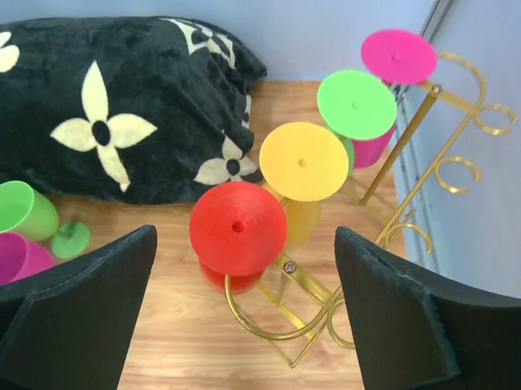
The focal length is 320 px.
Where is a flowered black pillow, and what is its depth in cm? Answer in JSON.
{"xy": [125, 110], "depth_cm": 45.5}
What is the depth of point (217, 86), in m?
0.53
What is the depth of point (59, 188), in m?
0.53
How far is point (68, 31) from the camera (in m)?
0.49
